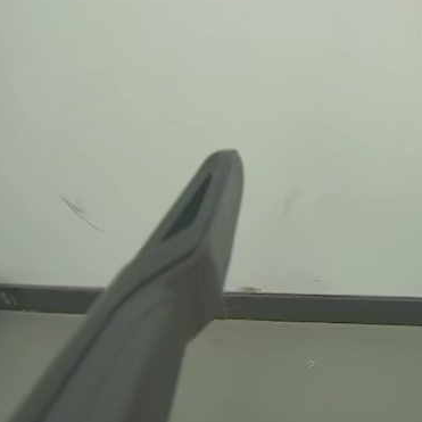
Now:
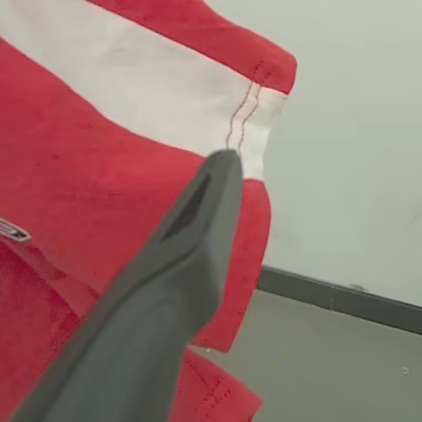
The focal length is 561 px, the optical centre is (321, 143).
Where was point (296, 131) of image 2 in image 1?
[143, 139]
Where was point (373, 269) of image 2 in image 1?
[261, 265]
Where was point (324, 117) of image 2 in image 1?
[169, 118]
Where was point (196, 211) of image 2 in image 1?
on the gripper
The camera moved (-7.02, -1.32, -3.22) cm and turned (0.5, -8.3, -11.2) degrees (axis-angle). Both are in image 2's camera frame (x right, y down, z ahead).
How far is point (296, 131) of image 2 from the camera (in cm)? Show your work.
Match in image 1: (143, 139)
Lens distortion: small
Without the rotation = (143, 139) rotated by (-0.5, 8.3, 11.2) degrees = (232, 118)
Disparity in x = 232 - 296 = -64 px
Pixels from centre = 232 - 321 = -89 px
Depth = (focal length * move right - pixels from centre * move ahead) / disparity = (561 * (-7.02) - (-89) * (-3.22)) / (-64) = (-3938.22 - 286.58) / (-64) = -4224.8 / (-64) = 66.0 cm
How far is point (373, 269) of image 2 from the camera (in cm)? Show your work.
Match in image 1: (261, 265)
Lens distortion: small
Without the rotation = (261, 265) rotated by (-0.5, 8.3, 11.2) degrees = (319, 263)
Disparity in x = 319 - 373 = -54 px
Pixels from centre = 319 - 321 = -2 px
Depth = (focal length * move right - pixels from centre * move ahead) / disparity = (561 * (-7.02) - (-2) * (-3.22)) / (-54) = (-3938.22 - 6.44) / (-54) = -3944.66 / (-54) = 73.0 cm
